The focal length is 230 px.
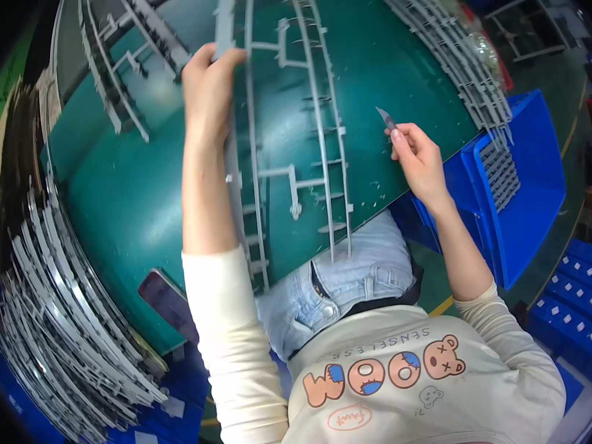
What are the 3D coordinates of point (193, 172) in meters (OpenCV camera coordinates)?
(-0.094, -0.045, 0.188)

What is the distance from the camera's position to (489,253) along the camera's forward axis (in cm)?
40.2

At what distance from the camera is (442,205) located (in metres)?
0.247

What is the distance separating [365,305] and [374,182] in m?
0.186

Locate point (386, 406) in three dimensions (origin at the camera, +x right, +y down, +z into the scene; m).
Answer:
(0.071, 0.150, 0.127)

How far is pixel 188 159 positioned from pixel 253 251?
0.165 m

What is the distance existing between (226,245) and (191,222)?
42 millimetres

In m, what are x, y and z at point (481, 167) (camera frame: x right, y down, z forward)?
(0.348, -0.107, 0.314)

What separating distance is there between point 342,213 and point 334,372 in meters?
0.226

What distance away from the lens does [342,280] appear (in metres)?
0.322

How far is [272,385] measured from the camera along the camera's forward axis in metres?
0.193

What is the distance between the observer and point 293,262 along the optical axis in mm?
351

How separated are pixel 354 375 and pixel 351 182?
26.1 cm

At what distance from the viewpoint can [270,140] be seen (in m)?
0.319

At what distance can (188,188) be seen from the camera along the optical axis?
19.4 cm

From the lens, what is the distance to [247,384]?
0.580 feet

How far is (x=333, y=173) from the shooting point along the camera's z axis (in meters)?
0.326
